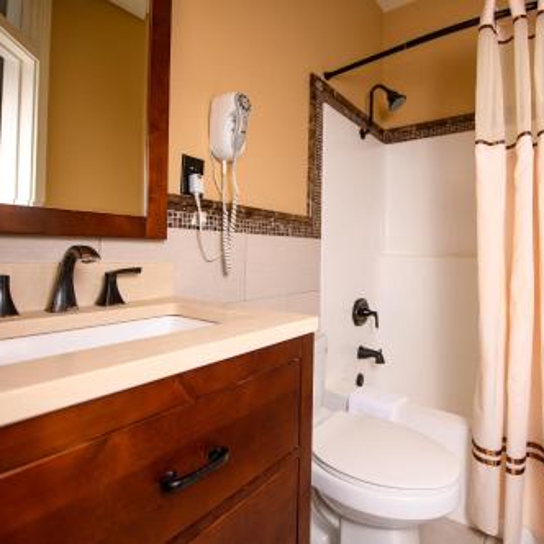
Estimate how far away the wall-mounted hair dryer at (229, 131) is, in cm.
104.7
